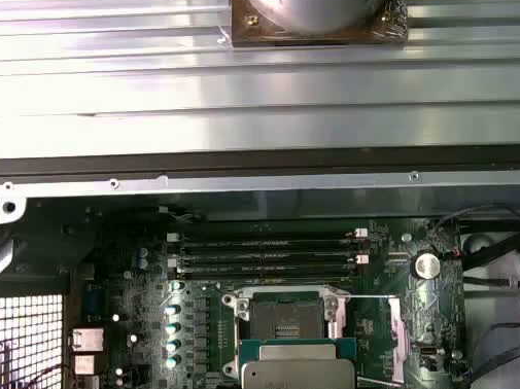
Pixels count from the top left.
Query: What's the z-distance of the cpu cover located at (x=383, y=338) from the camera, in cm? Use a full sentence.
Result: In camera coordinates, the cpu cover located at (x=383, y=338) has a depth of 33 centimetres.
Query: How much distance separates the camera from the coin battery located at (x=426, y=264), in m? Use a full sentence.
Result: Seen from the camera, the coin battery located at (x=426, y=264) lies at a depth of 0.33 metres.
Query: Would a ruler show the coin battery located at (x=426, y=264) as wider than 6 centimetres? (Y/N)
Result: N
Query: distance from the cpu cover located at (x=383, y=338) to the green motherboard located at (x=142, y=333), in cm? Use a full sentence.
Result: The cpu cover located at (x=383, y=338) and the green motherboard located at (x=142, y=333) are 19 centimetres apart.
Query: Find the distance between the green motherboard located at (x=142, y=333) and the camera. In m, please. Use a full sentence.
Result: From the viewpoint of this photo, the green motherboard located at (x=142, y=333) is 0.33 metres away.
